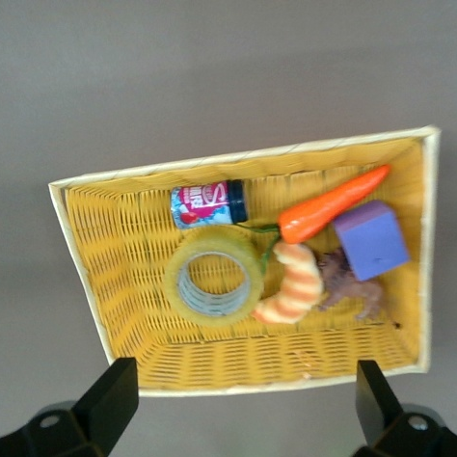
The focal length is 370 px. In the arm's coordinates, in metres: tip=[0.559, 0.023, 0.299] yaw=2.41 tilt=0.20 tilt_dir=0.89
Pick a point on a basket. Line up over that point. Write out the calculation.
Basket: pixel (80, 251)
Spot straight below the gripper: (260, 204)
Offset right in the picture ≈ -0.198 m
Offset up in the picture ≈ -0.035 m
Picture right, in the arm's axes = (cos(yaw), sin(yaw)) = (cos(2.41), sin(2.41)) = (-0.744, 0.668)
Picture up, in the arm's axes = (-sin(yaw), cos(yaw)) = (-0.668, -0.744)
Move = offset right × picture right + offset up × picture up = -0.198 × (-0.744, 0.668) + (-0.035) × (-0.668, -0.744) = (0.171, -0.106) m
Target = tip + move = (0.559, 0.023) + (0.171, -0.106) = (0.730, -0.083) m
Length of the move = √(0.171² + (-0.106)²) = 0.201 m
Lined up before the move (within 0.02 m)? 0.201 ≥ 0.02, so no
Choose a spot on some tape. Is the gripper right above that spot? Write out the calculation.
Tape: pixel (215, 284)
Spot straight below the gripper: (260, 204)
Offset right in the picture ≈ -0.062 m
Offset up in the picture ≈ -0.106 m
Picture right, in the arm's axes = (cos(yaw), sin(yaw)) = (cos(2.41), sin(2.41)) = (-0.744, 0.668)
Picture up, in the arm's axes = (-sin(yaw), cos(yaw)) = (-0.668, -0.744)
Move = offset right × picture right + offset up × picture up = -0.062 × (-0.744, 0.668) + (-0.106) × (-0.668, -0.744) = (0.117, 0.037) m
Target = tip + move = (0.559, 0.023) + (0.117, 0.037) = (0.676, 0.060) m
Length of the move = √(0.117² + 0.037²) = 0.123 m
Lined up (within 0.02 m)? 0.123 ≥ 0.02, so no
